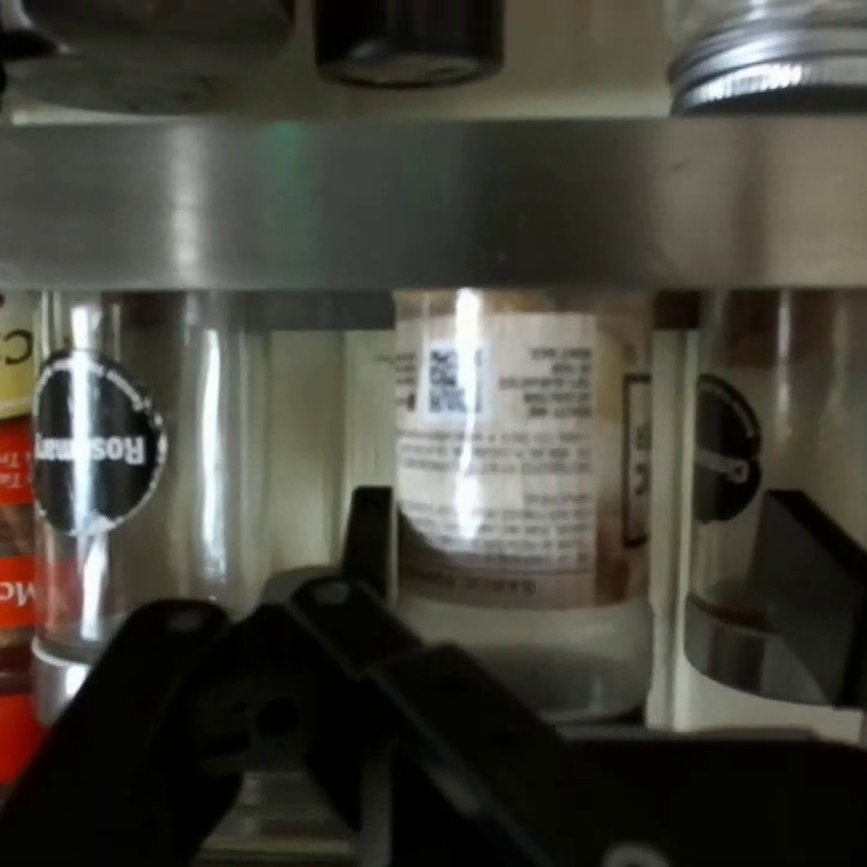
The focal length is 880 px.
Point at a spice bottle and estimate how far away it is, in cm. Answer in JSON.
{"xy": [522, 458], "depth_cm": 13.4}
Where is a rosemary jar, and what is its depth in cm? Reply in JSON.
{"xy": [148, 482], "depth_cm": 14.8}
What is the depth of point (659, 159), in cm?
12.6
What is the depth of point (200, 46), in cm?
15.9
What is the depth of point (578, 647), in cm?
13.9
